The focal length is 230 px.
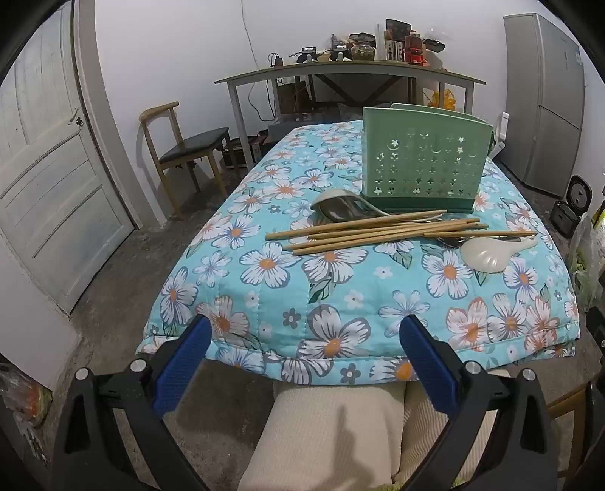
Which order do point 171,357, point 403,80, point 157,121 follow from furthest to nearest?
point 403,80 > point 157,121 > point 171,357

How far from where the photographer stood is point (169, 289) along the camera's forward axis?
0.824 feet

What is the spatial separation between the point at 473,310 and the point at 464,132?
0.671ft

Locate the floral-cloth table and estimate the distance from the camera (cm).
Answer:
[303, 280], 22.5 cm

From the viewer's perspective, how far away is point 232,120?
1674 millimetres

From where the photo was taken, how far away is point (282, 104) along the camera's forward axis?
1.418 m

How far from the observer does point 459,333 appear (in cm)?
16.7

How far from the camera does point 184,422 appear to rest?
488 millimetres

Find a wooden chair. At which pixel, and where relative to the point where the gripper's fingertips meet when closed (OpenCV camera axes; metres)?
(182, 147), offset (-0.659, -0.618, 0.920)

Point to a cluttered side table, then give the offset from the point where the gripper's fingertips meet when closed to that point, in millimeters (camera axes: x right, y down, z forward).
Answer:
(348, 68), offset (181, -777, 561)

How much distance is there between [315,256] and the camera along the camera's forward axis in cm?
24.9

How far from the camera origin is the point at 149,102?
2.973 ft

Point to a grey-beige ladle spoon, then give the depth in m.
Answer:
(337, 206), 0.276 m

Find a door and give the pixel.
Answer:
(49,181)

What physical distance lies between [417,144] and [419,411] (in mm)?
282

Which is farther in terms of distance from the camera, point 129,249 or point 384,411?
point 129,249

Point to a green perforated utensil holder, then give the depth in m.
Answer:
[425, 166], 0.244 m

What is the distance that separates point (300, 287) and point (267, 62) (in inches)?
94.85

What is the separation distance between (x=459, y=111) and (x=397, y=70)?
55.44 inches

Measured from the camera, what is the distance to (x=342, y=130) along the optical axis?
56.0 centimetres

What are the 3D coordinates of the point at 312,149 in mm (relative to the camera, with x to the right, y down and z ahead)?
(22, -230, 474)

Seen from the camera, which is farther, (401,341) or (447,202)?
(447,202)

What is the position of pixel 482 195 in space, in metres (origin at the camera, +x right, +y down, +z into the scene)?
(0.306, -0.101, 0.299)
